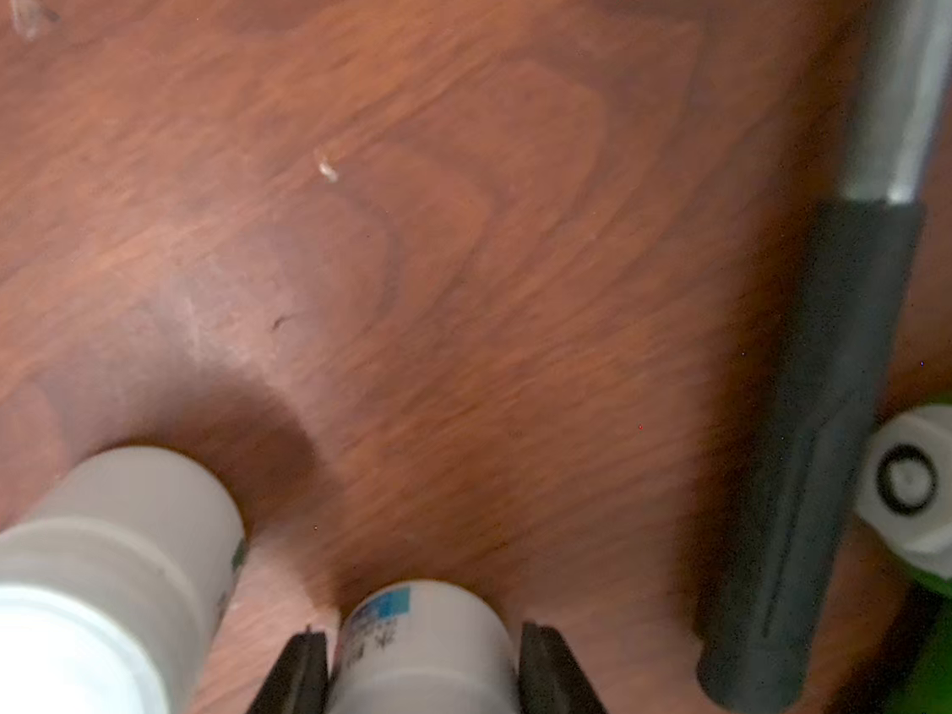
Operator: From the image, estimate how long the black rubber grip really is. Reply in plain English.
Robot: 79 millimetres, roughly.
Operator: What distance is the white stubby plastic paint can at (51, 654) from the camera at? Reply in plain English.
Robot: 68 millimetres or so.
